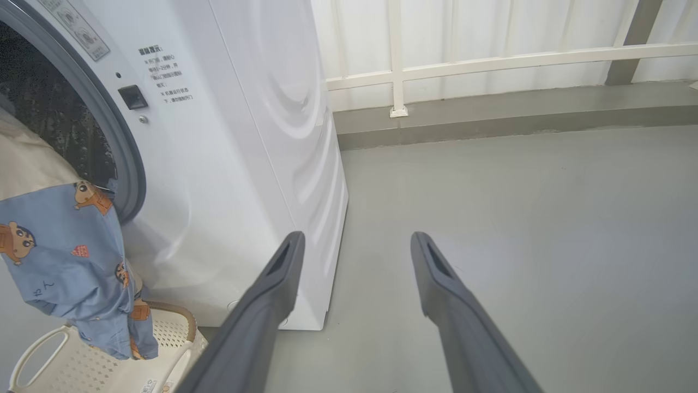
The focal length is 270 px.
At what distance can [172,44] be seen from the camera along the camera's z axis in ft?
0.669

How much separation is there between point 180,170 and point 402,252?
48.0 cm

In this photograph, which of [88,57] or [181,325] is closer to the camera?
[88,57]

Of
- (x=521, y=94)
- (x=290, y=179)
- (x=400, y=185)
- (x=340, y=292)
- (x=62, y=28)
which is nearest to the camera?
(x=62, y=28)

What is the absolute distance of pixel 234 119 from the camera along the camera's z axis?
0.257 metres

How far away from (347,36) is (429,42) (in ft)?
0.956

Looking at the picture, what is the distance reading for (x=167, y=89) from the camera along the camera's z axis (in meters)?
0.226

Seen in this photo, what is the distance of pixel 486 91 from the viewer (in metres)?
1.058

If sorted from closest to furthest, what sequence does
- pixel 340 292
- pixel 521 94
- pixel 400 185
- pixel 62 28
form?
pixel 62 28
pixel 340 292
pixel 400 185
pixel 521 94

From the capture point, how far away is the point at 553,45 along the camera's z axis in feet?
2.913

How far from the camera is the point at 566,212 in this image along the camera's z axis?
2.028ft

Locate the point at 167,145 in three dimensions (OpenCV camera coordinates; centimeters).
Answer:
(-19.5, -5.4, 28.4)

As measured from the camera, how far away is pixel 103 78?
24.5cm

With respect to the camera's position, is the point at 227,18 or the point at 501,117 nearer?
the point at 227,18

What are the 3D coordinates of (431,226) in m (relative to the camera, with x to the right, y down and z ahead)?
(0.214, 0.079, 0.667)

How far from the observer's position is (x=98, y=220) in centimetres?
33.6

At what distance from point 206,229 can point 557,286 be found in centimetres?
60.4

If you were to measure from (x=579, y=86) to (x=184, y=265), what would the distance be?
142.7cm

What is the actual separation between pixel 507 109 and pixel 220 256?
1.042 meters

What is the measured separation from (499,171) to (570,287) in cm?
40.8

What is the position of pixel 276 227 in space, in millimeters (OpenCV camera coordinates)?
(-88, 41, 330)

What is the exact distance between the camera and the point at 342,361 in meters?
0.449

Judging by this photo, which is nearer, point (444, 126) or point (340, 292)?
point (340, 292)
